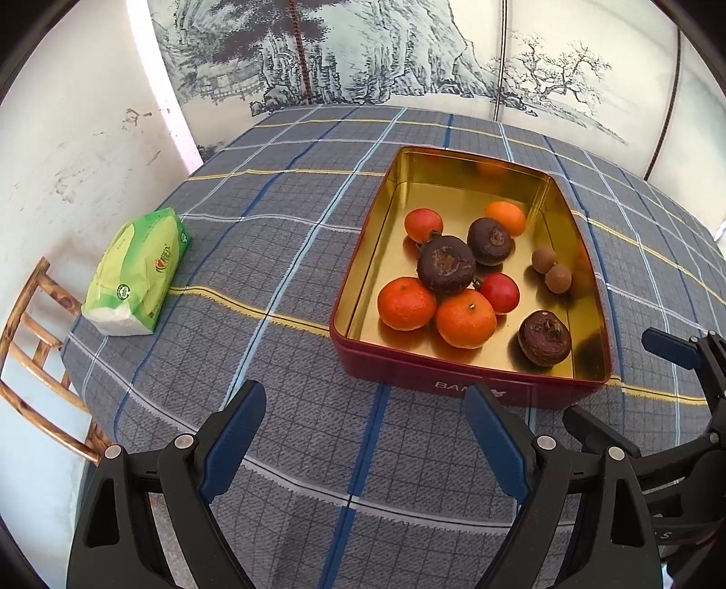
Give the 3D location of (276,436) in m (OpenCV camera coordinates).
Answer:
(-0.057, 0.084, 0.161)

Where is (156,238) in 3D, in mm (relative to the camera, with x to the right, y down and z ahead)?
(-210, -69, 218)

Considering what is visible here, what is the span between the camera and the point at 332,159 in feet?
1.161

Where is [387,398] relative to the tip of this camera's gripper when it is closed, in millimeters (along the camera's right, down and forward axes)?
(15, 24, 42)

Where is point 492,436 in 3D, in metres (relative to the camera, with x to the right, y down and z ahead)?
(0.043, 0.044, 0.079)

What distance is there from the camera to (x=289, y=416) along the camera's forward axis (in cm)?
16.9

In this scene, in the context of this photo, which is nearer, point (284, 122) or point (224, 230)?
point (224, 230)

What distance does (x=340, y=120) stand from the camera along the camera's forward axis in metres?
0.457

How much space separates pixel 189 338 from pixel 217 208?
20.1cm

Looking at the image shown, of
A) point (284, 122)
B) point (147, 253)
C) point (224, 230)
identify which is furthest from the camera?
point (284, 122)

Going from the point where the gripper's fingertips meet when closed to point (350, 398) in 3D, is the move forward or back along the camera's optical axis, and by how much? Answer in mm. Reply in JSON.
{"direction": "forward", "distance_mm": 44}

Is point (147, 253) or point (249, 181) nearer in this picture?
point (147, 253)

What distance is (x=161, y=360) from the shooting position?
183 mm

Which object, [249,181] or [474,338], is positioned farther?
[249,181]

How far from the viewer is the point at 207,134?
714mm

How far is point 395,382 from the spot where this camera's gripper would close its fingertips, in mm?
44

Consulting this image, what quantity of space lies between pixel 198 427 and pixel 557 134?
87.6cm

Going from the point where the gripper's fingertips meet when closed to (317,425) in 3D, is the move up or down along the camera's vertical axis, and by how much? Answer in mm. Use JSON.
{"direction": "down", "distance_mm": 40}

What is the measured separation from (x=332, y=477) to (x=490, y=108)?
78.2cm

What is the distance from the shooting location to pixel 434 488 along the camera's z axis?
0.138m

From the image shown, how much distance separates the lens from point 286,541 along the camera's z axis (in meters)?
0.120

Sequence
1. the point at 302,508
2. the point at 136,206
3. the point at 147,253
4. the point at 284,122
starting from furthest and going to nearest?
1. the point at 136,206
2. the point at 284,122
3. the point at 147,253
4. the point at 302,508

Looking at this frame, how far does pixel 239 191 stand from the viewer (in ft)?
1.077

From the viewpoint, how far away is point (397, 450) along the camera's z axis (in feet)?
0.502

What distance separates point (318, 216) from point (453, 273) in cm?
17.2

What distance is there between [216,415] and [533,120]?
2.658 ft

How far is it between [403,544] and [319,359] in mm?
137
